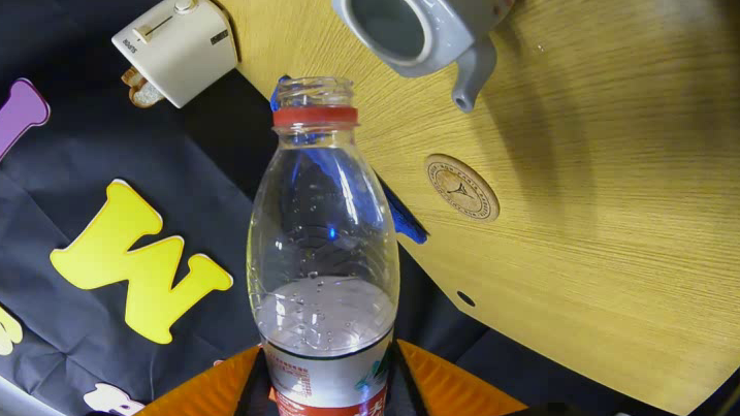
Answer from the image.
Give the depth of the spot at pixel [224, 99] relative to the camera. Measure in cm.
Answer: 50.1 cm.
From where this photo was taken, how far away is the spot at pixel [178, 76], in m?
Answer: 0.347 m.
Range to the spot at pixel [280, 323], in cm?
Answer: 10.2 cm.
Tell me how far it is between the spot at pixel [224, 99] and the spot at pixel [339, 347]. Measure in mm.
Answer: 536 mm.
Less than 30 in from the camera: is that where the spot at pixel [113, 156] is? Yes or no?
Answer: Yes.
